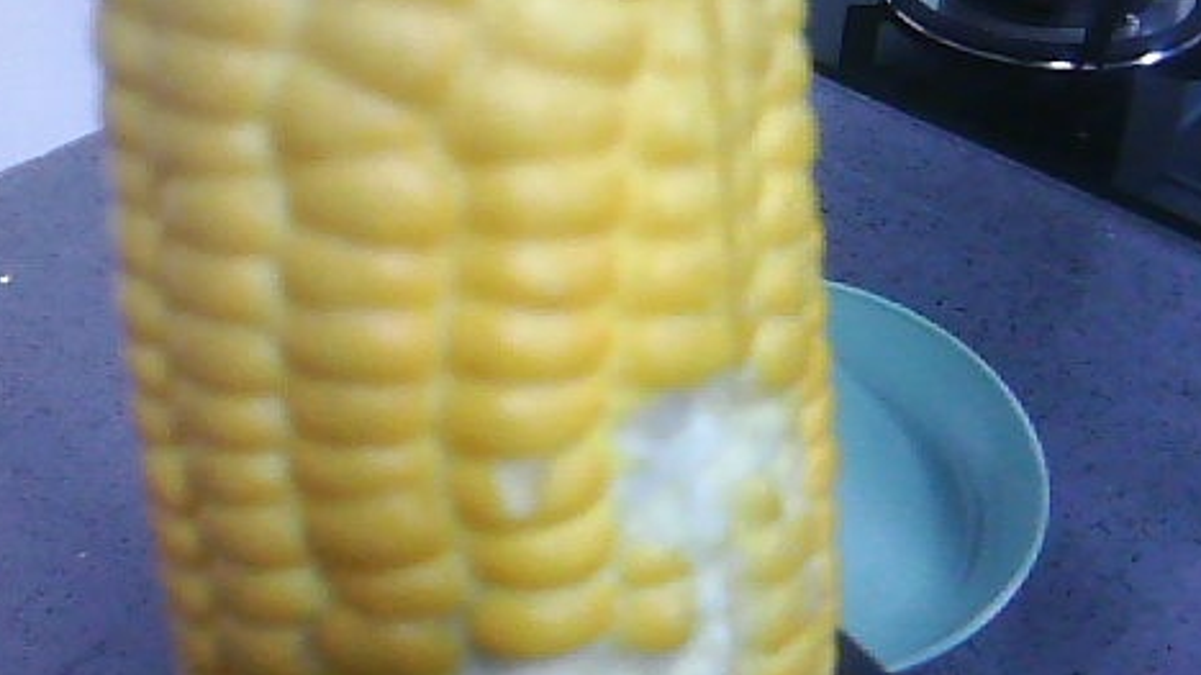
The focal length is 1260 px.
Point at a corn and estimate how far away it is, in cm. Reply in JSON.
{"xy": [463, 124], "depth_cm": 6.5}
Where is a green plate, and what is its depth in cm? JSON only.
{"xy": [943, 450], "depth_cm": 47.3}
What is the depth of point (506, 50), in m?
0.06
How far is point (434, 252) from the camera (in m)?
0.07
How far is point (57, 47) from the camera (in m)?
0.63
